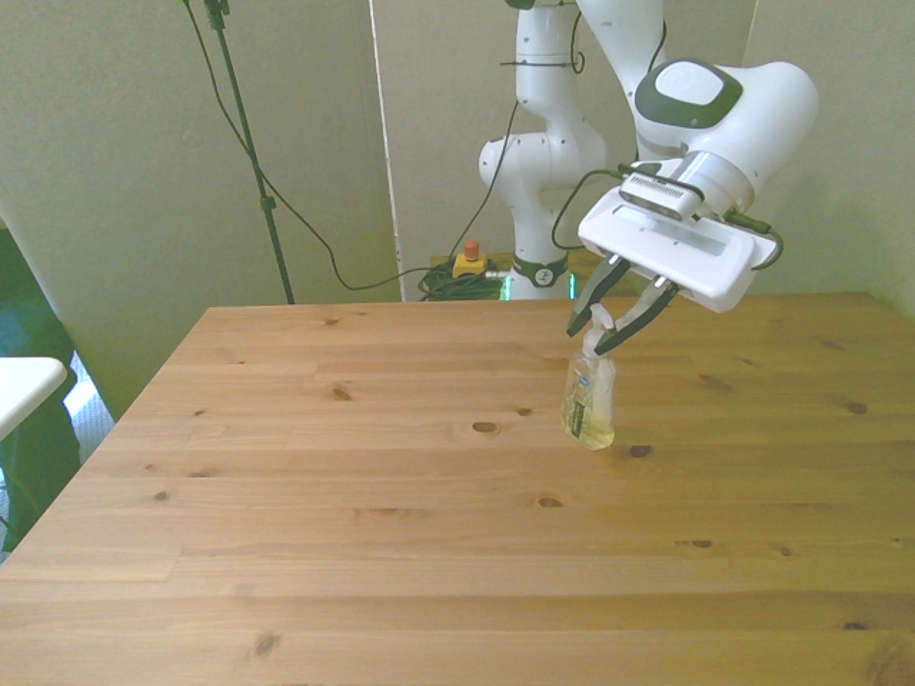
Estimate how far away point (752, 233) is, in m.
0.53
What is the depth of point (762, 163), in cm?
55.6
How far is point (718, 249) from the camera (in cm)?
53.9
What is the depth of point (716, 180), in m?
0.55
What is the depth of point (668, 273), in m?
0.56
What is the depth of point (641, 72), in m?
0.74
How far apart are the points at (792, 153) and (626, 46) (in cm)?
27.8
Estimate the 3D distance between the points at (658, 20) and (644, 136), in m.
0.20
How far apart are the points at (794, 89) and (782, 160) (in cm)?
6.8
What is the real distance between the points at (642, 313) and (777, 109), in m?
0.24
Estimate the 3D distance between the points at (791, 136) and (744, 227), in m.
0.10
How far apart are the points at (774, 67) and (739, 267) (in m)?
0.22
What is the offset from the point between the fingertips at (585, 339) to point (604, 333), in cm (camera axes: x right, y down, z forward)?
1.4, -0.6, -2.3
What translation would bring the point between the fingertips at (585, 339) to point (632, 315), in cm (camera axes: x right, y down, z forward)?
4.0, -2.4, -3.3
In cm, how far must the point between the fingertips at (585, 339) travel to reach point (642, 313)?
6.4
